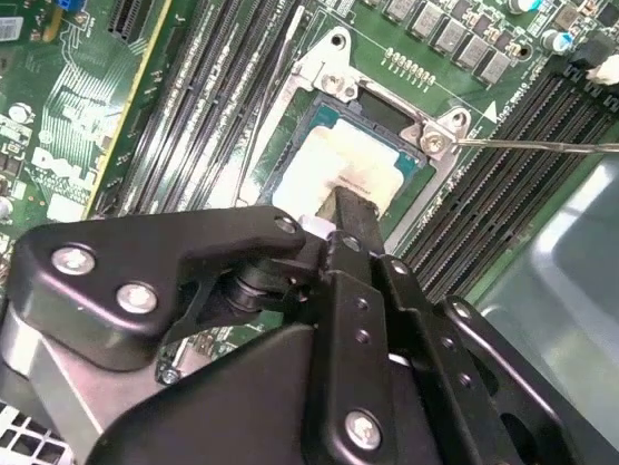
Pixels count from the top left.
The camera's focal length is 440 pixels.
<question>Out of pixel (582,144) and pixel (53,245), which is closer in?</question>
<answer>pixel (53,245)</answer>
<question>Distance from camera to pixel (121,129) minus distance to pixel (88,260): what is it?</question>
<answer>3.0 in</answer>
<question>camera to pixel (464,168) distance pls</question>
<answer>7.4 in</answer>
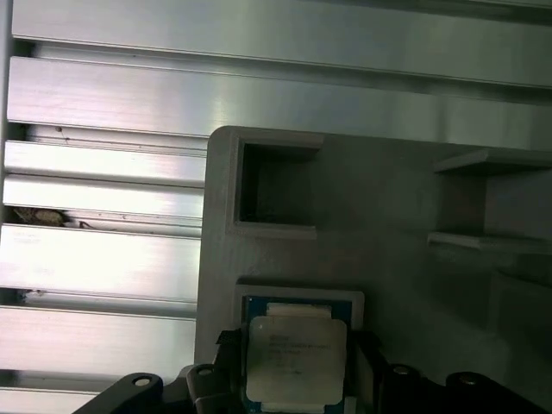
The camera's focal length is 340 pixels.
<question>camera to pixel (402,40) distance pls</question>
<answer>6.5 in</answer>
